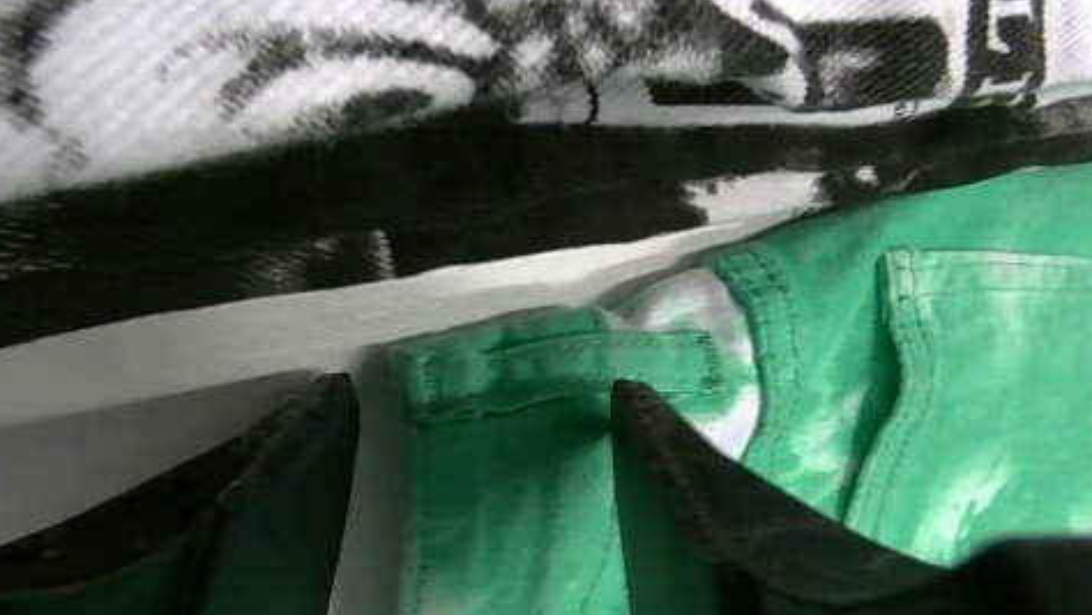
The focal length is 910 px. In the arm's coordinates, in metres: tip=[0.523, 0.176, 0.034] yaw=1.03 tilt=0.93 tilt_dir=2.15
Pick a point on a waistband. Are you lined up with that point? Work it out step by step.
Waistband: at (505, 544)
Spot straight below the gripper: (473, 399)
Error right in the picture ≈ 0.005 m
Error up in the picture ≈ -0.025 m
Picture right, in the arm's axes = (cos(yaw), sin(yaw)) = (cos(1.03), sin(1.03)) = (0.515, 0.857)
Picture up, in the arm's axes = (-sin(yaw), cos(yaw)) = (-0.857, 0.515)
Move = error right × picture right + error up × picture up = 0.005 × (0.515, 0.857) + (-0.025) × (-0.857, 0.515) = (0.024, -0.009) m
Goal = tip + move = (0.523, 0.176) + (0.024, -0.009) = (0.547, 0.167) m
Distance to move = √(0.024² + (-0.009)²) = 0.026 m
Lined up (within 0.02 m)? 0.026 ≥ 0.02, so no
